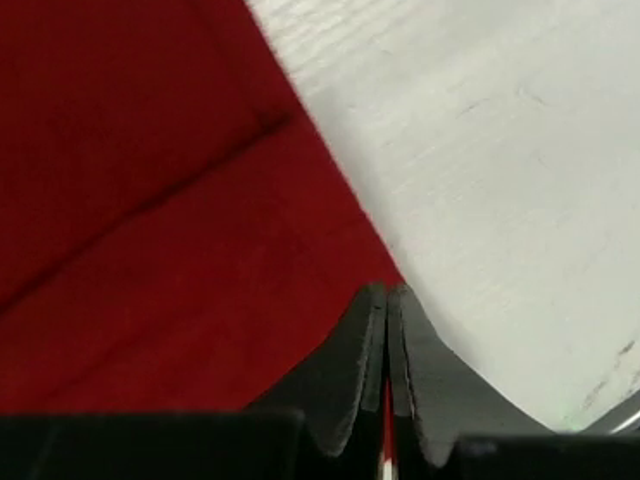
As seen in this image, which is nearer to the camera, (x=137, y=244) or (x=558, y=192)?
(x=137, y=244)

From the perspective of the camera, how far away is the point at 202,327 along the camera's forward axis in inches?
8.24

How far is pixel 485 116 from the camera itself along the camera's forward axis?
20.6 centimetres

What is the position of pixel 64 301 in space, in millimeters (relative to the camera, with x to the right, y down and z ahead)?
(-69, 17, 194)

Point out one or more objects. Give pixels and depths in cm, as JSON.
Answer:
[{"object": "white table", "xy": [604, 54], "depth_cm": 20.8}, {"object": "cloth", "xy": [2, 54], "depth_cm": 16.1}]

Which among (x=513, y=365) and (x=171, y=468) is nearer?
(x=171, y=468)

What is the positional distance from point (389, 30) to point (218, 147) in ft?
0.186

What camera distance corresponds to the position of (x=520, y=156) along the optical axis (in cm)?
21.7

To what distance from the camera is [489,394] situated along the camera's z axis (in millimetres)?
85

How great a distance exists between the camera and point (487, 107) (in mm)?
205

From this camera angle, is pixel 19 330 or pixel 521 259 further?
pixel 521 259

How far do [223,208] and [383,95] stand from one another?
0.182 ft

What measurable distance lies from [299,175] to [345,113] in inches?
0.87

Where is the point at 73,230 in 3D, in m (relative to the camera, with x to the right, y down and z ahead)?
(-0.064, -0.003, 0.185)

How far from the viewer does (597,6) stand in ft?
0.654

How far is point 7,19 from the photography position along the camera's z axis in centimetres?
15.8

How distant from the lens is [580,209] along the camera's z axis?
0.773ft
